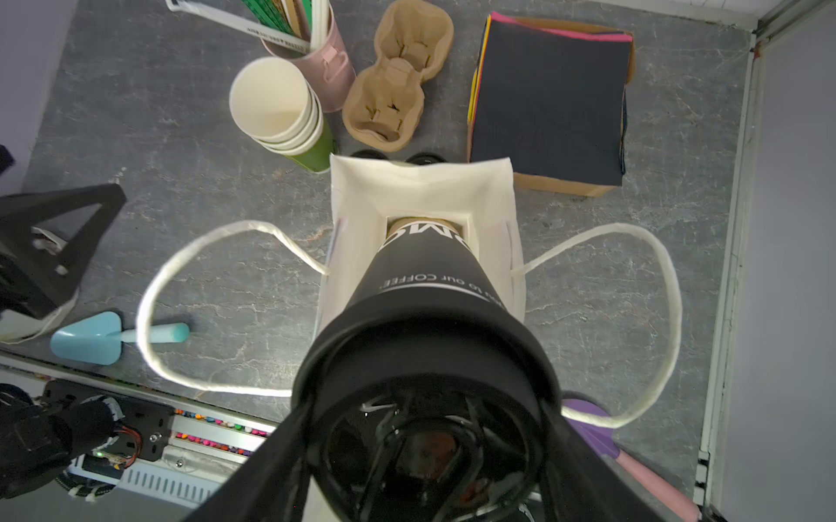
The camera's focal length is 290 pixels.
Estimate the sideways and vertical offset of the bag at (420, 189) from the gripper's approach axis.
It's 1 mm to the right and 34 mm up.
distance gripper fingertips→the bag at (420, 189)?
135 mm away.
